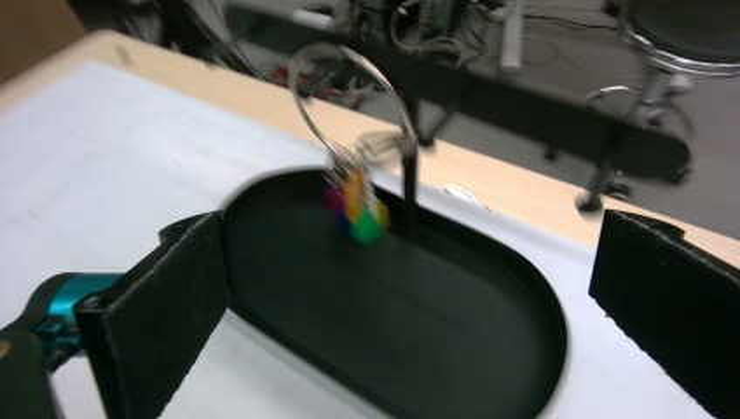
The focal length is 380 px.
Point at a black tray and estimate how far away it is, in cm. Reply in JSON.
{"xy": [419, 315], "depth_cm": 30.4}
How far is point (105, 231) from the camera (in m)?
0.368
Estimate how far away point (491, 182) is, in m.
0.403
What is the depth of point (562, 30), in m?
1.699
